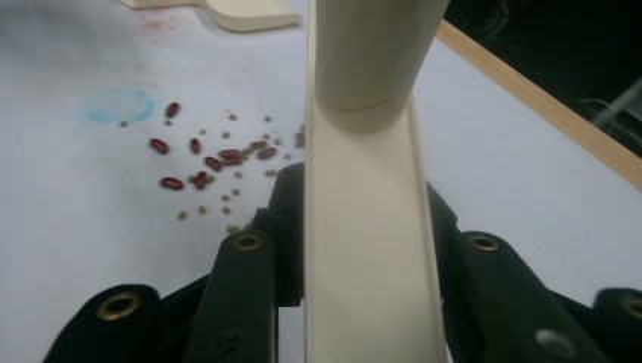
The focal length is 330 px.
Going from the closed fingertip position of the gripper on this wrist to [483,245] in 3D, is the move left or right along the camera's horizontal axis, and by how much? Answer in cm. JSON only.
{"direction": "right", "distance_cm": 2.8}

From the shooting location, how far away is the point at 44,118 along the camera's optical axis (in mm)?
252

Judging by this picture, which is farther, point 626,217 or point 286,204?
point 626,217

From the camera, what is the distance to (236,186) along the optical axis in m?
0.24

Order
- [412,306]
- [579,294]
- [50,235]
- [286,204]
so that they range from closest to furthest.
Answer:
1. [412,306]
2. [286,204]
3. [50,235]
4. [579,294]

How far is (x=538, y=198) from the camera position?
29.3 cm

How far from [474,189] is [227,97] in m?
0.23

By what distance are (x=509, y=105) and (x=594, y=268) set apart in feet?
0.65

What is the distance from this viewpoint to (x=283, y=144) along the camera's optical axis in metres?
0.28

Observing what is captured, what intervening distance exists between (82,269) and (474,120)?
360mm

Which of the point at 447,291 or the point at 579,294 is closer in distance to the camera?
the point at 447,291

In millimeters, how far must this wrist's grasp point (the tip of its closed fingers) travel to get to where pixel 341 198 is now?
31

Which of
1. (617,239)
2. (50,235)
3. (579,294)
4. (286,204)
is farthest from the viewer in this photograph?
(617,239)

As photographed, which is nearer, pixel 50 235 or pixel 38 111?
pixel 50 235

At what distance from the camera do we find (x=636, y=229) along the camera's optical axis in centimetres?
29.2

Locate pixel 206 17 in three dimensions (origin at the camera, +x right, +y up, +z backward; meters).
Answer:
(-0.131, 0.189, -0.377)

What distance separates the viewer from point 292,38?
0.38m

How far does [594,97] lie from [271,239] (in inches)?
70.79

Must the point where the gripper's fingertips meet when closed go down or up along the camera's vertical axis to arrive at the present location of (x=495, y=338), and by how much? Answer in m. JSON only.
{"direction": "down", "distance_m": 0.019}

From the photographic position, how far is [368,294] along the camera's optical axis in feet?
0.23

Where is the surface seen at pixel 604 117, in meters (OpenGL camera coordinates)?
(1.166, 0.263, -1.339)

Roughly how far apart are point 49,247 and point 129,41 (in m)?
0.22

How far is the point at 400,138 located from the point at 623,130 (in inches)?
67.21

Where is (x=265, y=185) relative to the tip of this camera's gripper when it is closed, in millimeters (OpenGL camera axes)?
(-50, 3, -136)

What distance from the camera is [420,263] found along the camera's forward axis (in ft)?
0.24

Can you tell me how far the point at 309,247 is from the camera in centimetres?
7.5

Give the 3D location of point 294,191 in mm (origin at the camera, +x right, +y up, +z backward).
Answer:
(-7, -3, -92)
